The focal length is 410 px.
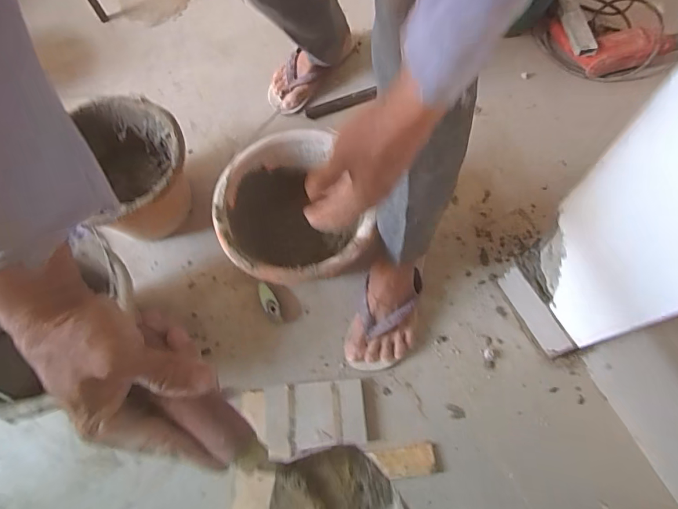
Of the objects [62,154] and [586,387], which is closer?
[62,154]

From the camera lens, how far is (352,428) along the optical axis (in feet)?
2.08

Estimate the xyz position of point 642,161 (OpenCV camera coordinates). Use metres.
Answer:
(0.251, -0.077, 0.343)

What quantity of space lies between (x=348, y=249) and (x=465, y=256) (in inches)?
10.40

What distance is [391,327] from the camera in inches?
26.42

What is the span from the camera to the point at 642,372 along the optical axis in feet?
1.76

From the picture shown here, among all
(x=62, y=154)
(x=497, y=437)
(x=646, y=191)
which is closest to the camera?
(x=62, y=154)

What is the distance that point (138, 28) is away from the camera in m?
1.04

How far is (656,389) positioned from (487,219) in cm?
36.3

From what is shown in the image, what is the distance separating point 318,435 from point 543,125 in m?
0.73

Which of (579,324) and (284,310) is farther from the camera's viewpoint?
(284,310)

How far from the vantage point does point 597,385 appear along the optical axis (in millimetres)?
641

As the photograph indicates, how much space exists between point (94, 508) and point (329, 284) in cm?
48.9

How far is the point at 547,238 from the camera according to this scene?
1.816 feet

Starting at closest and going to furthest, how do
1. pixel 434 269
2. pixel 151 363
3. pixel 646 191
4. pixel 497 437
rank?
pixel 151 363
pixel 646 191
pixel 497 437
pixel 434 269

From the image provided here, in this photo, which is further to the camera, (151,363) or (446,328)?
(446,328)

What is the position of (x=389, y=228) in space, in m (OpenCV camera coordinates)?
(0.071, -0.037, 0.587)

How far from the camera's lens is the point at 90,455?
0.65 meters

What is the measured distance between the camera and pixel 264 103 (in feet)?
2.97

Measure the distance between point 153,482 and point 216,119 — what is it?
2.272ft

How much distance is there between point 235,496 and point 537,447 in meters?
0.46

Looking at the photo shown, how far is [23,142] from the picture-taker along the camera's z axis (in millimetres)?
254

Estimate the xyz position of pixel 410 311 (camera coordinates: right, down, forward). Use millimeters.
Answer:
(117, 93, 676)
